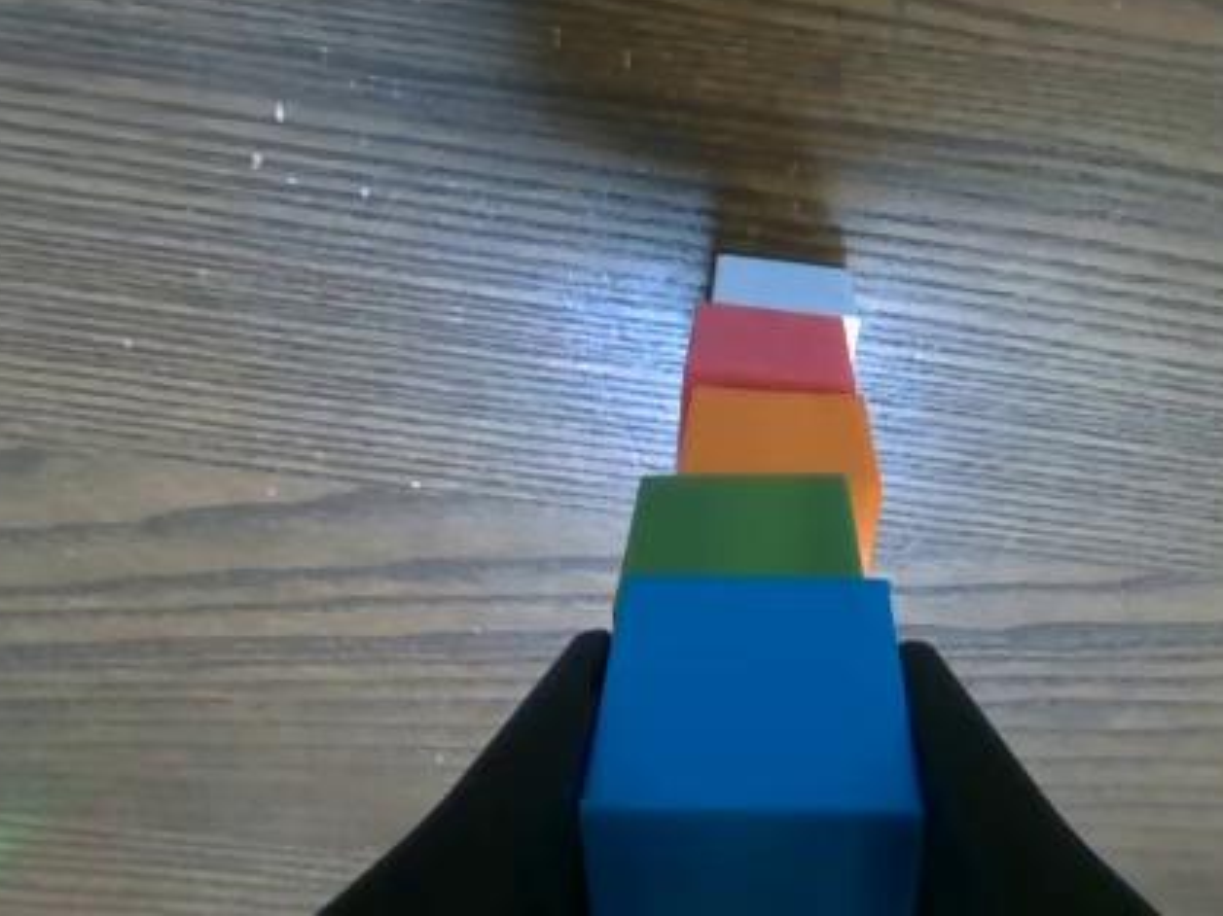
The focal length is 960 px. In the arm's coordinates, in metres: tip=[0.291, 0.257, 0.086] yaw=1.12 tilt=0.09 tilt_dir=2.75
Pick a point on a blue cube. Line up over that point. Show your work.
Blue cube: at (748, 739)
Going straight down, the gripper lands at: (755, 347)
Error right in the picture ~ 0.000 m
Error up in the picture ~ 0.013 m (measured parallel to the ground, though from here the point appears below the landing spot)
Picture right, in the arm's axes = (cos(yaw), sin(yaw)) = (cos(1.12), sin(1.12)) = (0.436, 0.900)
Picture up, in the arm's axes = (-sin(yaw), cos(yaw)) = (-0.900, 0.436)
Move = error right * picture right + error up * picture up = 0.000 * (0.436, 0.900) + 0.013 * (-0.900, 0.436) = (-0.012, 0.006) m
New position = tip + move = (0.291, 0.257) + (-0.012, 0.006) = (0.279, 0.263) m
Length of the move = sqrt((-0.012)**2 + 0.006**2) = 0.013 m
Lined up already (within 0.02 m)? 0.013 < 0.02, so yes
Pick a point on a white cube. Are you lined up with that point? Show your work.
White cube: at (783, 284)
Going straight down, the gripper lands at: (755, 347)
Error right in the picture ~ 0.005 m
Error up in the picture ~ 0.018 m
Picture right, in the arm's axes = (cos(yaw), sin(yaw)) = (cos(1.12), sin(1.12)) = (0.436, 0.900)
Picture up, in the arm's axes = (-sin(yaw), cos(yaw)) = (-0.900, 0.436)
Move = error right * picture right + error up * picture up = 0.005 * (0.436, 0.900) + 0.018 * (-0.900, 0.436) = (-0.014, 0.012) m
New position = tip + move = (0.291, 0.257) + (-0.014, 0.012) = (0.277, 0.269) m
Length of the move = sqrt((-0.014)**2 + 0.012**2) = 0.018 m
Lined up (within 0.02 m)? 0.018 < 0.02, so yes
